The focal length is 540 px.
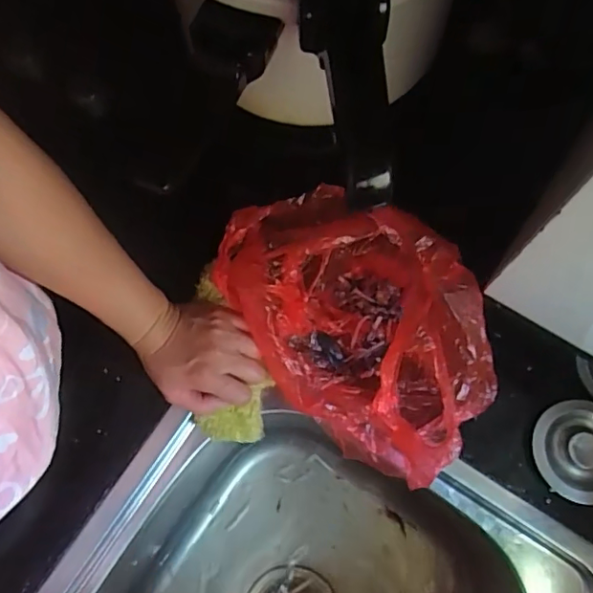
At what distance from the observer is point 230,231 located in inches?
18.18

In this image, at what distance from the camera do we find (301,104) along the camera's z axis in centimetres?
45.1

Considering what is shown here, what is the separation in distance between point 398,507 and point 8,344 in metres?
0.483

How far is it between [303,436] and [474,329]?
0.300 m

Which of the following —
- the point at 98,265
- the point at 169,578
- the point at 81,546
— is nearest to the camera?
the point at 98,265

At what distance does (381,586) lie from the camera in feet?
1.996

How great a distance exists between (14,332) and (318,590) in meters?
0.478

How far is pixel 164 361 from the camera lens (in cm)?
46.7

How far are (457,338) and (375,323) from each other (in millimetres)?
95

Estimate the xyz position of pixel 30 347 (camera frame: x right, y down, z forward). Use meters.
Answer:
(-0.154, 0.030, 0.314)

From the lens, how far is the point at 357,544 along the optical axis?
2.051 ft

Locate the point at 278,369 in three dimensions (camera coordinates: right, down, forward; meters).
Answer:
(-0.015, 0.063, 0.470)

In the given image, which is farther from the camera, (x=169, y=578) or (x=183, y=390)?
(x=169, y=578)

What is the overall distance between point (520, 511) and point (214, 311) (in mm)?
316

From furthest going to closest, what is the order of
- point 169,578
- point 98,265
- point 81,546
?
point 169,578 → point 81,546 → point 98,265

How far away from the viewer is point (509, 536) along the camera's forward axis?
467mm

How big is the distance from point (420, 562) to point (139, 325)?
418 millimetres

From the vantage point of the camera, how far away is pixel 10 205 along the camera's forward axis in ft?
1.108

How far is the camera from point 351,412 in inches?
18.68

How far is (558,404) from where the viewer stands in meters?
0.476

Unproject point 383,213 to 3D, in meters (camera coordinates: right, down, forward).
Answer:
(0.070, -0.067, 0.442)

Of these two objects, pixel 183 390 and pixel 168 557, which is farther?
pixel 168 557

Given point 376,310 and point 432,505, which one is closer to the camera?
point 376,310
